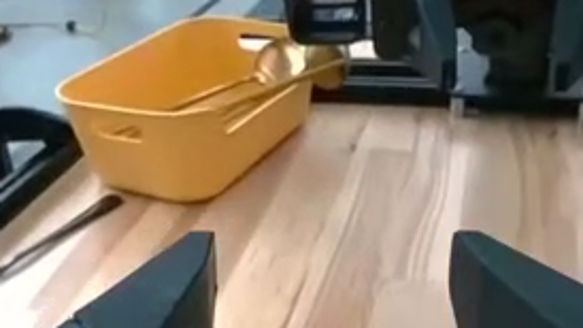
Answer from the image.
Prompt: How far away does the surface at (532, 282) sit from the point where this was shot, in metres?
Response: 0.087

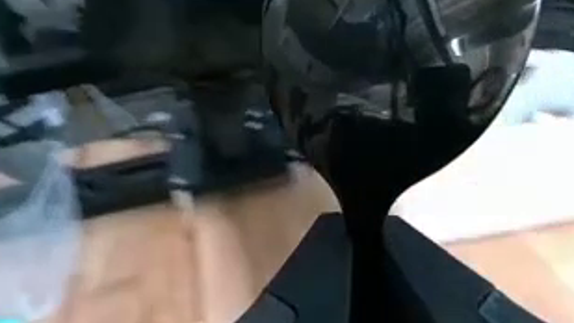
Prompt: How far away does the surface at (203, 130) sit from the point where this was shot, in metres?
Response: 0.549

